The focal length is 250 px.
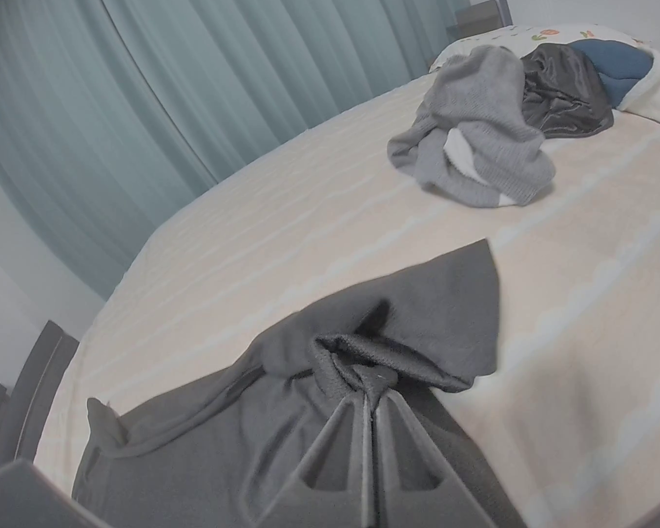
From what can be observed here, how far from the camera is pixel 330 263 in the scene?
25.4cm

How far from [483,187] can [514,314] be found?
12.8 centimetres

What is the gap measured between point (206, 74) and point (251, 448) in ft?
4.839

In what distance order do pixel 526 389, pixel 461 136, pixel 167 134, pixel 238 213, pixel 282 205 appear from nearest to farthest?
pixel 526 389
pixel 461 136
pixel 282 205
pixel 238 213
pixel 167 134

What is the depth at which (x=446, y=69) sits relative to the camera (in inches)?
8.64

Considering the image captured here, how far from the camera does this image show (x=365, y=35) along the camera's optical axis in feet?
3.134

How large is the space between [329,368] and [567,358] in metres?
0.133

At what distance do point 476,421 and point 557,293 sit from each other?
96 millimetres

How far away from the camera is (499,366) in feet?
0.378

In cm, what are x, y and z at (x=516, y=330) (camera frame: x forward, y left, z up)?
(12.2, -10.9, -4.0)

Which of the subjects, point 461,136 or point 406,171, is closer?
point 461,136

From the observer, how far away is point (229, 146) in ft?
4.107

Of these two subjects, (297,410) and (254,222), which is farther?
(254,222)

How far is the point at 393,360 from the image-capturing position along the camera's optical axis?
123 millimetres

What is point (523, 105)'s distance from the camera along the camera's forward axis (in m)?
0.226

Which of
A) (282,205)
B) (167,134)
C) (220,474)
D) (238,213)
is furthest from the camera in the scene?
(167,134)

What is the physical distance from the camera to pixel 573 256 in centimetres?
12.7

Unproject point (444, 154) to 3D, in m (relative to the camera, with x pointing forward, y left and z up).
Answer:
(0.237, -0.119, 0.117)

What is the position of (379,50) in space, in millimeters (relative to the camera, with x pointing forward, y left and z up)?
(1003, -212, 1057)

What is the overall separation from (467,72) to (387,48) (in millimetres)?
1172

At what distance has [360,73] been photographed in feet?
3.515

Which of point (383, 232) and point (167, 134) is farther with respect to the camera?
point (167, 134)

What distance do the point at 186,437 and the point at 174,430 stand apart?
0.048ft
